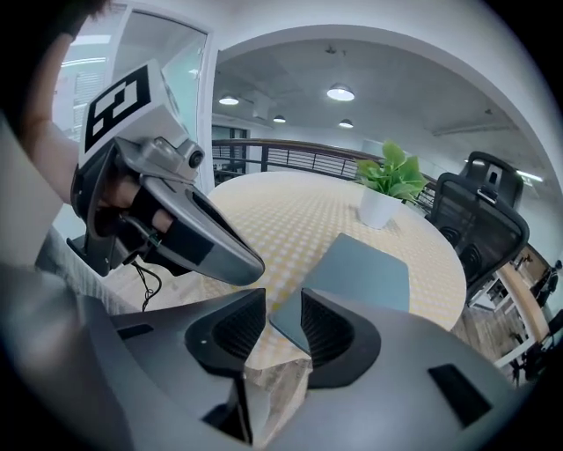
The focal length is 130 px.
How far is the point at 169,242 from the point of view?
0.064m

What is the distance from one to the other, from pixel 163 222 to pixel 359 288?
0.704 feet

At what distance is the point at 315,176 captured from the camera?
837 mm

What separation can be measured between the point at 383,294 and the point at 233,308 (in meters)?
0.191

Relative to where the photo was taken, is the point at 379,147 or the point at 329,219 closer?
the point at 329,219

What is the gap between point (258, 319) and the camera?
88 mm

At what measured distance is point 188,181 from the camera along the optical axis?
115 mm

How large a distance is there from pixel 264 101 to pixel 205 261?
5.514m

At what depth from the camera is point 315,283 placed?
15.8 centimetres

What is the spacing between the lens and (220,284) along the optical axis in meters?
0.162

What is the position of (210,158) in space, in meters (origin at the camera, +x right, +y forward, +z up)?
(-0.838, 1.402, 0.799)

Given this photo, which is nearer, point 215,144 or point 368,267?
point 368,267

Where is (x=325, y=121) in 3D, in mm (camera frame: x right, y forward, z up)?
(1773, 4267, 4029)

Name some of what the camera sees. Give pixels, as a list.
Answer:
- railing (290, 157)

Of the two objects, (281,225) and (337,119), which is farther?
(337,119)

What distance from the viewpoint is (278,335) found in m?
0.110

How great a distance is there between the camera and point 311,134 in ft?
15.876

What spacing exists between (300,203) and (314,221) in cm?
11.3
